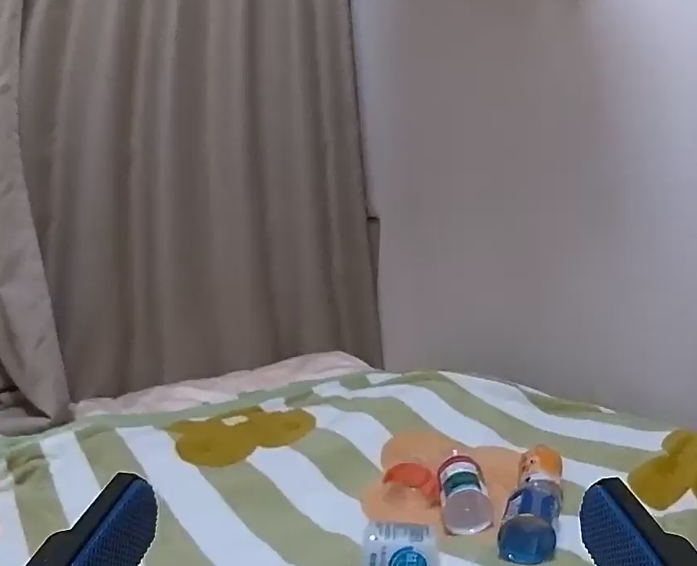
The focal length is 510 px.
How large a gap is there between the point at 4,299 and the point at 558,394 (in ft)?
3.81

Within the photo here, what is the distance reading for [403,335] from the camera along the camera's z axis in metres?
1.42

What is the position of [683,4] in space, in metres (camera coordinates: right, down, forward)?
(0.636, -0.573, 0.715)

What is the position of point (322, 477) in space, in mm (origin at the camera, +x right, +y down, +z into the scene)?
(-38, 266, 656)

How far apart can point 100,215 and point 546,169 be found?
3.309 ft

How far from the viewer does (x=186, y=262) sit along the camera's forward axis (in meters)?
1.22

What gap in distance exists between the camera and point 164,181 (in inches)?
45.46

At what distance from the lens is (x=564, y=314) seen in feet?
3.36

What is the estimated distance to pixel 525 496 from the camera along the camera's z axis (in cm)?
48.8

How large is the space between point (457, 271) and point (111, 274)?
844 millimetres

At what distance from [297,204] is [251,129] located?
9.75 inches

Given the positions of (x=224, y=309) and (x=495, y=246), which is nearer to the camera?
(x=495, y=246)

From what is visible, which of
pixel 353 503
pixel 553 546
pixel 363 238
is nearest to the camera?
pixel 553 546

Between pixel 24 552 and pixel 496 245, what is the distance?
1.10 m

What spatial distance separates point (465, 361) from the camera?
1.25 meters

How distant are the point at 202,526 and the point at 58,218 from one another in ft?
2.66

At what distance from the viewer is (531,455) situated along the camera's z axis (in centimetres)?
58.6

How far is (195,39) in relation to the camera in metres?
1.18

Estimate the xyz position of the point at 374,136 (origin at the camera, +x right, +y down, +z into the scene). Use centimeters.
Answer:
(7.3, -42.9, 143.2)

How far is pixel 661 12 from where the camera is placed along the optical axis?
29.74 inches

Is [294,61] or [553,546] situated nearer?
[553,546]

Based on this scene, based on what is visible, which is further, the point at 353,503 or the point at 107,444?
the point at 107,444

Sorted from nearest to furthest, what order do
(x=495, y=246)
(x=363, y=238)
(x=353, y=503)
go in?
(x=353, y=503) < (x=495, y=246) < (x=363, y=238)
